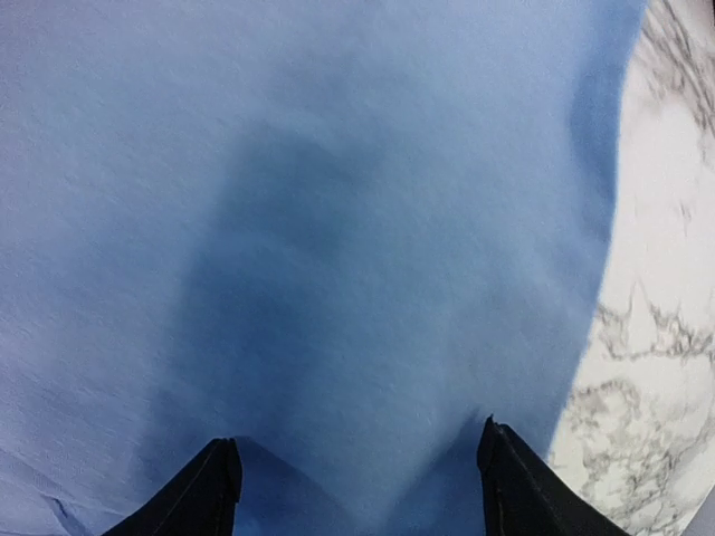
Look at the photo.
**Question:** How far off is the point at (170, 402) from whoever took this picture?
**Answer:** 4.1 in.

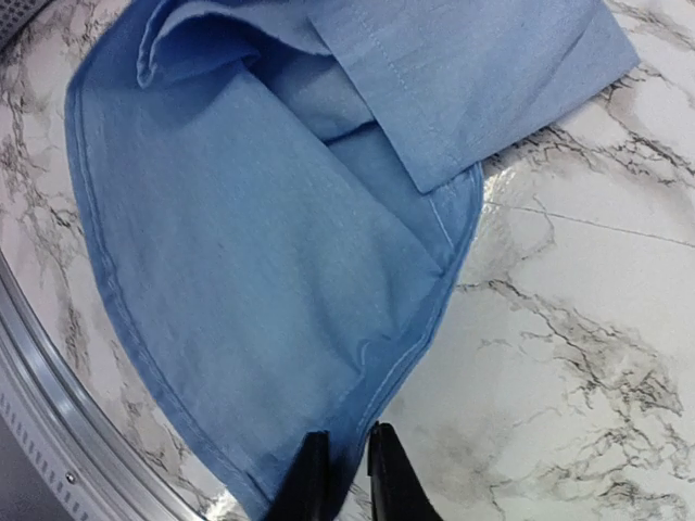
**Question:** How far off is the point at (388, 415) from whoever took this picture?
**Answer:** 6.2 in.

